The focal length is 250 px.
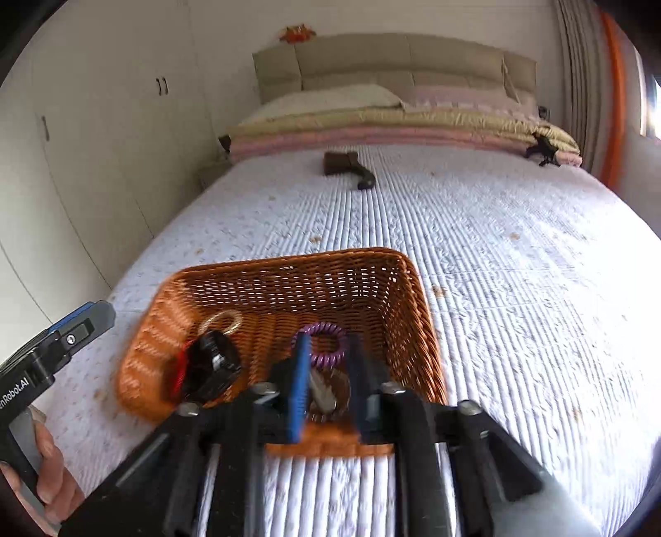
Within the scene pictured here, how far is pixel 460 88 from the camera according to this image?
86.6cm

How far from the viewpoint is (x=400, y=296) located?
22.6cm

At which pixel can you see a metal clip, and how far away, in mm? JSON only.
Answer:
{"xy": [322, 392], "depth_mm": 191}

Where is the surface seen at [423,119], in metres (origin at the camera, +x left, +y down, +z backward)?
(-0.376, -0.623, -0.826)

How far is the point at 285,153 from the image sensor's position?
930 millimetres

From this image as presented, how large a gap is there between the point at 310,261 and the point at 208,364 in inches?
5.57

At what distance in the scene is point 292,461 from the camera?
167 millimetres

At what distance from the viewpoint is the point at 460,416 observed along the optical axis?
63mm

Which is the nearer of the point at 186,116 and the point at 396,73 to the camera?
the point at 396,73

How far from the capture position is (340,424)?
17.9cm

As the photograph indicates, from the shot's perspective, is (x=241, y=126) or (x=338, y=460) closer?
(x=338, y=460)

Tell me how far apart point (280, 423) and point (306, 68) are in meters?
1.686

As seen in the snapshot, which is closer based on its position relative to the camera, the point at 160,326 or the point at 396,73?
the point at 160,326

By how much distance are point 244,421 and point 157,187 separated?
156.4 cm

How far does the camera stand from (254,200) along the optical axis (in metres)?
0.579

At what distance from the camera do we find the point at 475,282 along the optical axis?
0.289 meters

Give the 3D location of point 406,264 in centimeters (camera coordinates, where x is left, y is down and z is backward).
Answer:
(-7.3, -1.0, -23.2)

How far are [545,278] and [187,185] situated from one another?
5.906ft
